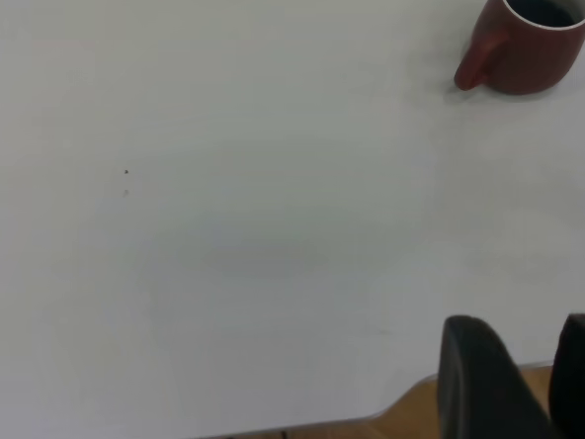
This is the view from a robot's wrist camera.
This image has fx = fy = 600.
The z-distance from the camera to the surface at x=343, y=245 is 0.499 m.
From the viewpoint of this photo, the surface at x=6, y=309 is 0.480 m away.
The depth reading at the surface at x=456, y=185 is 0.522 m.
